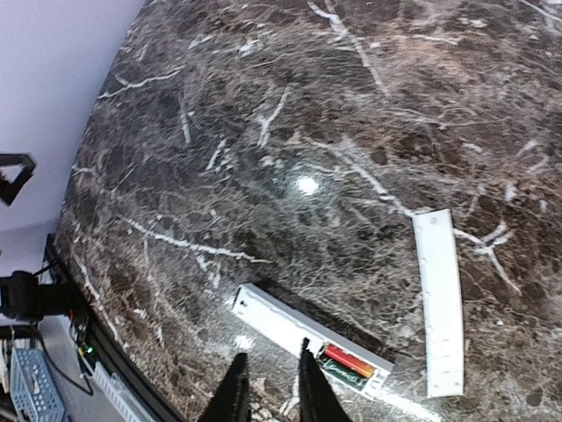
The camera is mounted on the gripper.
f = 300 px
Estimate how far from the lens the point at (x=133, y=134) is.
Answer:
433 mm
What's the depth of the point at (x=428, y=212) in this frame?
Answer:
214 mm
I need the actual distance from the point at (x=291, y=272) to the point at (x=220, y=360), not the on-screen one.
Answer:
131 mm
